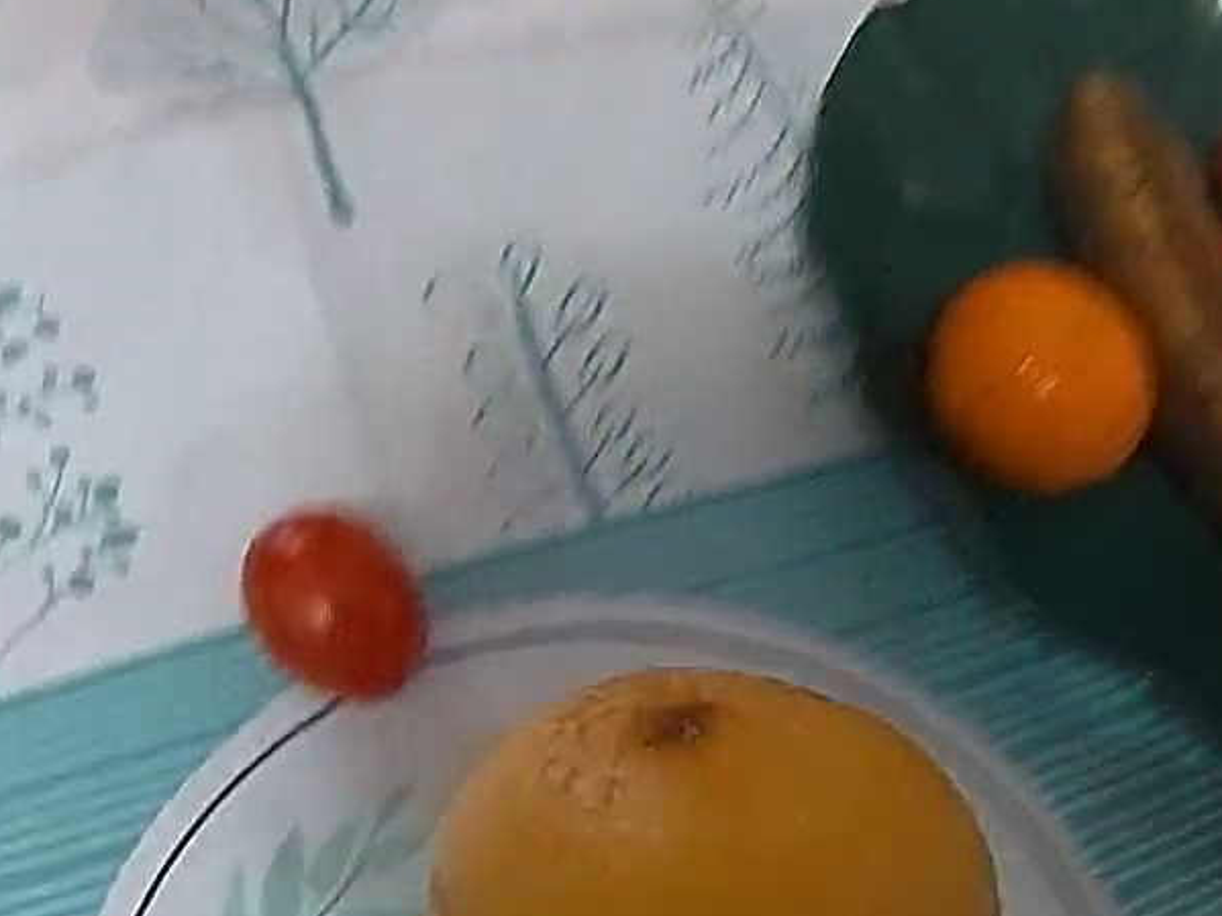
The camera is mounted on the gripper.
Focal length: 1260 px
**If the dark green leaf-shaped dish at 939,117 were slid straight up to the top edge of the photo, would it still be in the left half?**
No

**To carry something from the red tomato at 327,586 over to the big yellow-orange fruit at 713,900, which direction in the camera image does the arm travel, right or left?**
Right

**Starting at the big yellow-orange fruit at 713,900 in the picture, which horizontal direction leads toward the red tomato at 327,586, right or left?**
Left

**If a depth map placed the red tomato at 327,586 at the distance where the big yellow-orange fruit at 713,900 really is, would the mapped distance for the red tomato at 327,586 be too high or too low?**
Too low

